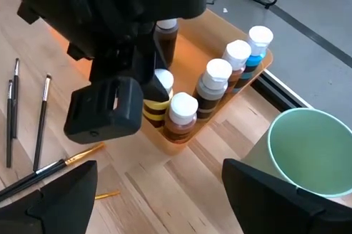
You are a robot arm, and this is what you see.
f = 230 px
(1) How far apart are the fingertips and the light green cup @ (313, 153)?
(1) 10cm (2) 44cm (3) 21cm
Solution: 3
